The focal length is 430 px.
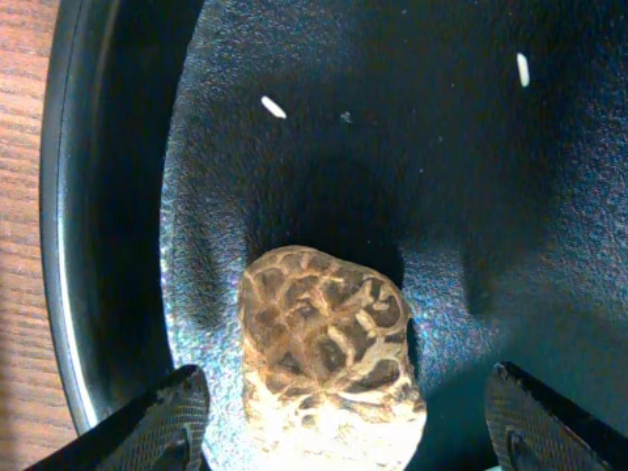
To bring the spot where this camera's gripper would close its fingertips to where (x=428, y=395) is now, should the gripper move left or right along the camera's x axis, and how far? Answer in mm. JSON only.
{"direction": "right", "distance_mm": 25}

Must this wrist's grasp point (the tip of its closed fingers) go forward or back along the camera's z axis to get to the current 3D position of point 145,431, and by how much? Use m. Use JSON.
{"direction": "back", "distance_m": 0.021}

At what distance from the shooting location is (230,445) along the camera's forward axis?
120 mm

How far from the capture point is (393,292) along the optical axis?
9.2 cm

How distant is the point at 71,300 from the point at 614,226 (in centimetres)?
12.6

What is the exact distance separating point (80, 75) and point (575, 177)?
0.352ft

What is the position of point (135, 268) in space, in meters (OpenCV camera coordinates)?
(-0.041, 0.008, 0.101)

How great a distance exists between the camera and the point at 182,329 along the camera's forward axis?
0.366 feet

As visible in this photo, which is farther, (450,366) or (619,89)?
(450,366)

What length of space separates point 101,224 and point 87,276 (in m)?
0.011

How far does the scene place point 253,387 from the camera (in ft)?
0.296

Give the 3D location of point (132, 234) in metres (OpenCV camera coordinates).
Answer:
(-0.041, 0.000, 0.099)

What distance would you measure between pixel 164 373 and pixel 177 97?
0.225 feet

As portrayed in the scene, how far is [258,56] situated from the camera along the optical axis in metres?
0.094

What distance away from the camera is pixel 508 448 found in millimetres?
85

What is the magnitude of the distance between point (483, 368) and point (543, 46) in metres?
0.082

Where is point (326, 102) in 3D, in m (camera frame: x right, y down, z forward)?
(0.003, -0.030, 0.096)

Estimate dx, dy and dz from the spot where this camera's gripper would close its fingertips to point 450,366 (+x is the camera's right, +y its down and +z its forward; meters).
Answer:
(0.030, 0.002, 0.017)

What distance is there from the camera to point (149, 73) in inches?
3.51

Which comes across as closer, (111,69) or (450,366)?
(111,69)

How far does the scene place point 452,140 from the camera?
0.317 ft

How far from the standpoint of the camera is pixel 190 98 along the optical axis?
97mm

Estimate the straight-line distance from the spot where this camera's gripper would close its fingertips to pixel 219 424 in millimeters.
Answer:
44
